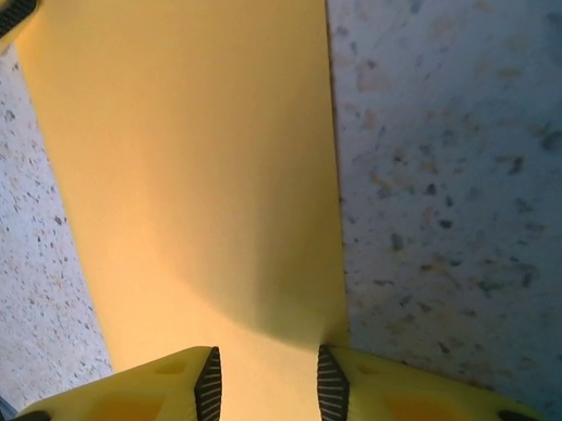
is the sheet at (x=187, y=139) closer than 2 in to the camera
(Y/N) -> N
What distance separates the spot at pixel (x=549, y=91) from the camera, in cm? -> 5.3 cm
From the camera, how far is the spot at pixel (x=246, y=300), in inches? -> 3.9 in
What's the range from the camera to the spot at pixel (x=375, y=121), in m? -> 0.066 m
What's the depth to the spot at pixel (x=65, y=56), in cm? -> 10.3 cm
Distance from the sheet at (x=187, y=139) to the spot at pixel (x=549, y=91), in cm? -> 6.5 cm
